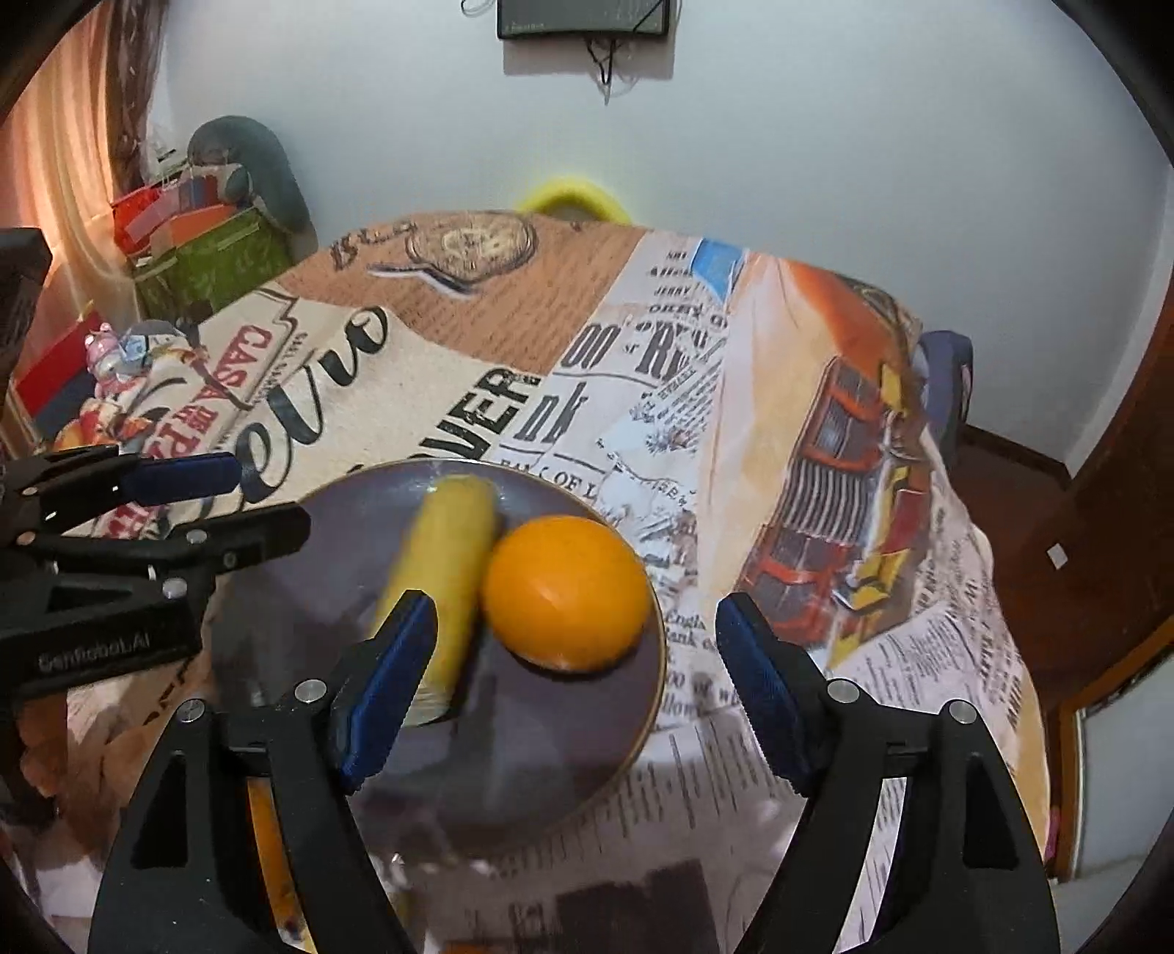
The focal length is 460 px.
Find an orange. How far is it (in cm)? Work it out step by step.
Pixel: (564, 588)
Edge pixels: (487, 568), (646, 618)
Apparent size = sqrt((646 - 487)**2 + (618 - 568)**2) = 167 px
True size ~ 6.1 cm
Depth = focal length * true size / apparent size = 460 * 6.1 / 167 = 16.8 cm
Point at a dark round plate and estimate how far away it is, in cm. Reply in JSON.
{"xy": [527, 743], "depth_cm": 14.5}
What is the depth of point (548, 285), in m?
0.375
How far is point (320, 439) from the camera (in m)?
0.265
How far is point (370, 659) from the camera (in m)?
0.082
